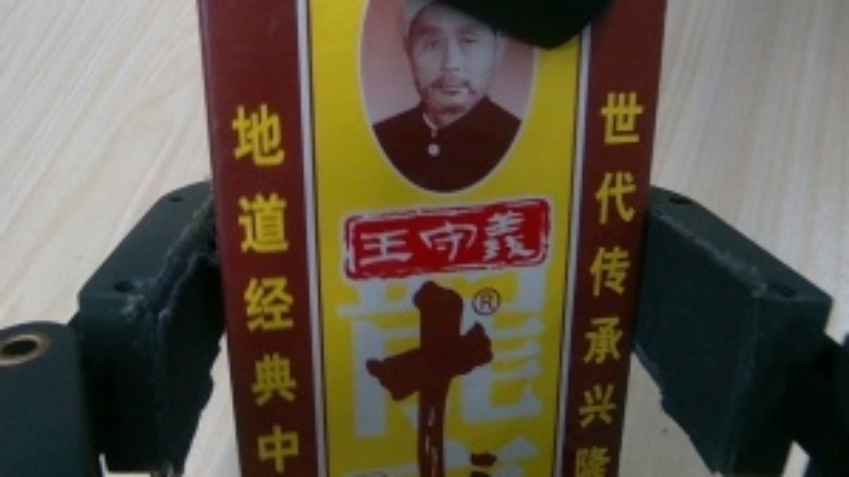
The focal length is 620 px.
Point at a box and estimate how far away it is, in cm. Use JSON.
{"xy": [430, 149], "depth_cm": 7.6}
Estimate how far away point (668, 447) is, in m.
0.13
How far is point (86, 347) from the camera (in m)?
0.07
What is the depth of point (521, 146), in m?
0.08
